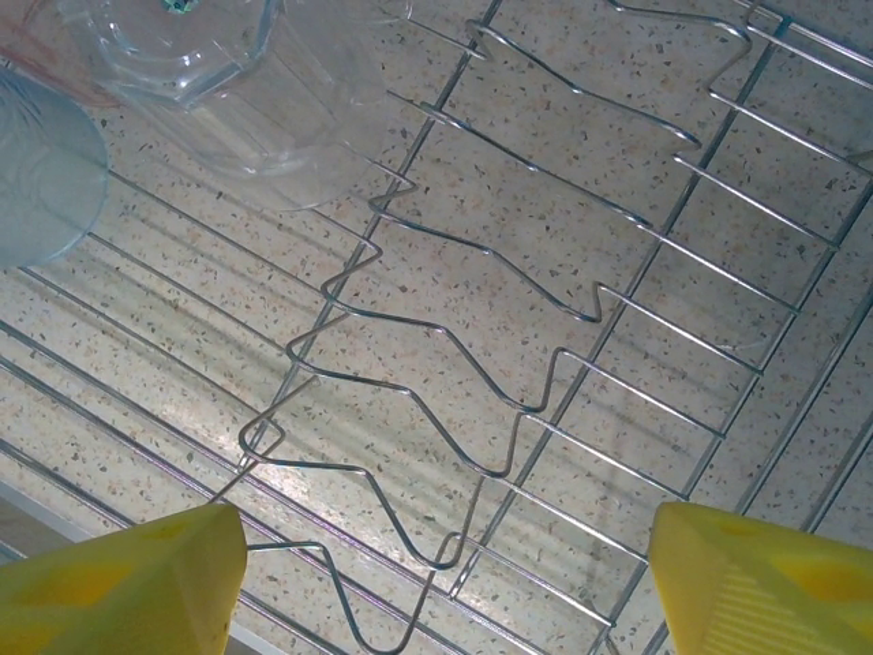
Q1. If the camera wanted to lean toward the light blue cup, which way would it lean, left or right?
A: right B: left
A1. B

Q2. Is the rack at pixel (240, 457) closer to the image's left edge than to its right edge?
A: yes B: no
A2. A

Q3. Someone who gets it wrong says the light blue cup is on which side of the gripper in the camera view, right or left?
A: left B: right
A3. B

Q4. If this image were split down the middle into two tiles, which tile would lack the part of the rack at pixel (240, 457), right or left?
A: right B: left
A4. A

